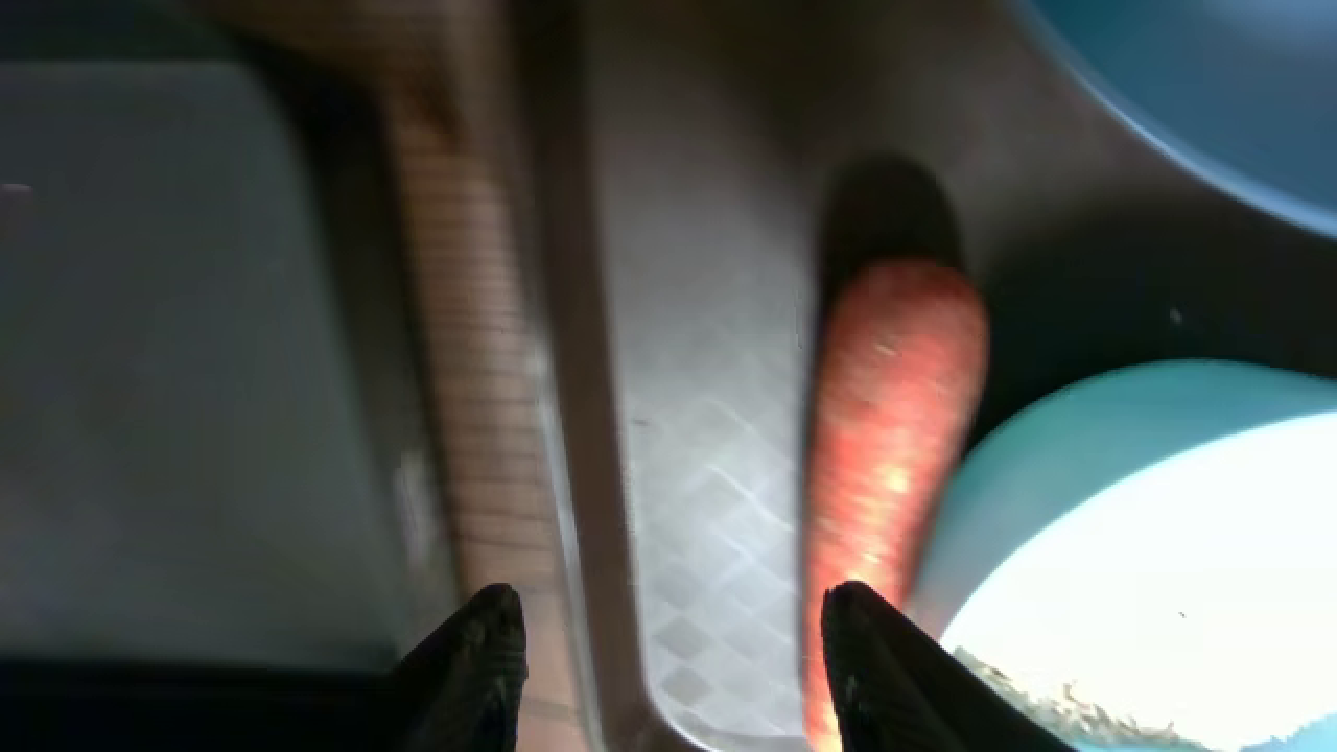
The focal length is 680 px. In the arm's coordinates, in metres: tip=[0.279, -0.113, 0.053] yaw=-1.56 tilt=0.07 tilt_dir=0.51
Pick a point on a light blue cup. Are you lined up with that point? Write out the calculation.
Light blue cup: at (1208, 69)
Where the gripper would land: (680, 422)
Error right in the image: about 0.092 m
Error up in the image: about 0.073 m
Image right, in the arm's axes = (cos(yaw), sin(yaw)) = (cos(-1.56), sin(-1.56)) = (0.011, -1.000)
Image up, in the arm's axes = (-sin(yaw), cos(yaw)) = (1.000, 0.011)
Move = error right * image right + error up * image up = 0.092 * (0.011, -1.000) + 0.073 * (1.000, 0.011) = (0.074, -0.091) m
Target = tip + move = (0.279, -0.113) + (0.074, -0.091) = (0.353, -0.204) m
Length of the move = sqrt(0.074^2 + (-0.091)^2) = 0.117 m
Lined up (within 0.02 m)? 0.117 >= 0.02, so no
